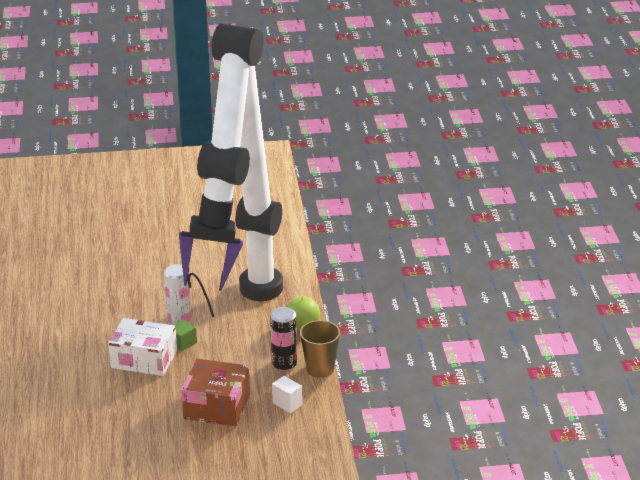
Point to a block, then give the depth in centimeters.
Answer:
(185, 335), 342.0 centimeters

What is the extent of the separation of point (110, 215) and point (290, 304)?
0.638 m

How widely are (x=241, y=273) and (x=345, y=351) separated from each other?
130.6cm

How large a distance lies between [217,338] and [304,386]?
251mm

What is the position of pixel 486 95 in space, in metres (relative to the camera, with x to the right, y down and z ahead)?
(0.640, -0.555, 6.219)

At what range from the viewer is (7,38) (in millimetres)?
6658

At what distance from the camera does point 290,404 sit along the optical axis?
3.246m

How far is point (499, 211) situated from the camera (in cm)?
552.4

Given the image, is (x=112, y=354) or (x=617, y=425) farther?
(x=617, y=425)

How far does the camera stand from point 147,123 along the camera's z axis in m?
6.053

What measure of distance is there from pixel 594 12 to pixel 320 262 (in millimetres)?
2196

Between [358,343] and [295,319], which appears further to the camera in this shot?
[358,343]

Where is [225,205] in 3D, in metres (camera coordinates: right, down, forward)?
(-0.186, -0.068, 3.184)

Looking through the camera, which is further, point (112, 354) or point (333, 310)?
point (333, 310)

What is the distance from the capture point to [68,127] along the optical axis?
603.2 centimetres

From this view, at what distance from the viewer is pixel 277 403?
3275 mm

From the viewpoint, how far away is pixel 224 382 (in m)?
3.223

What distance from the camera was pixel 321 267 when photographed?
17.219 ft
